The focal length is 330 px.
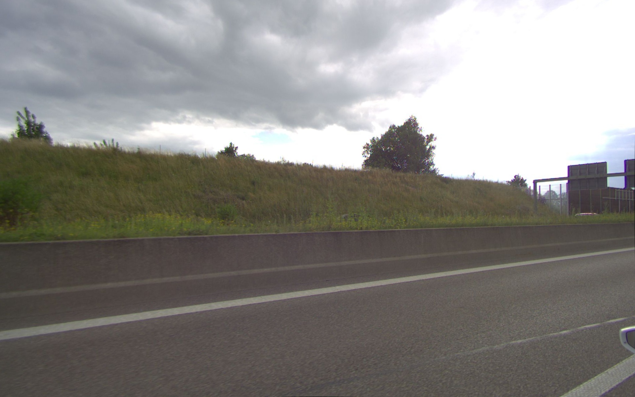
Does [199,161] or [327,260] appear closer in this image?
[327,260]

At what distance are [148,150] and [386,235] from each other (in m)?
39.8

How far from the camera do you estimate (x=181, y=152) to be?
41073 mm

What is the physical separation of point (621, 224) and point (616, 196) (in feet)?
287

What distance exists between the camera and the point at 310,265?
20.6 feet

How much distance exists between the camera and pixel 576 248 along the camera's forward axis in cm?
1134

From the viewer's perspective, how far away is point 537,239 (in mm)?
10615

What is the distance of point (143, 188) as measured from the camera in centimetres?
3311

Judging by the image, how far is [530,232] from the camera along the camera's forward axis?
34.5 ft

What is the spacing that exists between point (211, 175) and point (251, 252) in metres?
35.8

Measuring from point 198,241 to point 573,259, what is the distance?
980 cm

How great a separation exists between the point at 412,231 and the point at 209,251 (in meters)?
4.77

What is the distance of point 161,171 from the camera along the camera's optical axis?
121 feet

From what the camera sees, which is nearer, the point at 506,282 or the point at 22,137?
the point at 506,282

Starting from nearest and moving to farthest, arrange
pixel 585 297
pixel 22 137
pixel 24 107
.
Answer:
pixel 585 297 → pixel 22 137 → pixel 24 107

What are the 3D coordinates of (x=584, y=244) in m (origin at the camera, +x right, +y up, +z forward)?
(9.93, -1.59, 12.24)

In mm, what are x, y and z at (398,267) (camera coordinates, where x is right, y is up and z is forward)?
(1790, -1448, 7391)

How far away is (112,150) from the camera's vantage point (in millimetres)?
37028

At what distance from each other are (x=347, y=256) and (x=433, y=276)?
181cm

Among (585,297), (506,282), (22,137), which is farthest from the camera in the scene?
(22,137)

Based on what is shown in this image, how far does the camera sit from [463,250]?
28.3 feet

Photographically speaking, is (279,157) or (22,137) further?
(279,157)

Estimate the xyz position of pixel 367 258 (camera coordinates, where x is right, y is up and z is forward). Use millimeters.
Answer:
(1020, -1189, 7002)
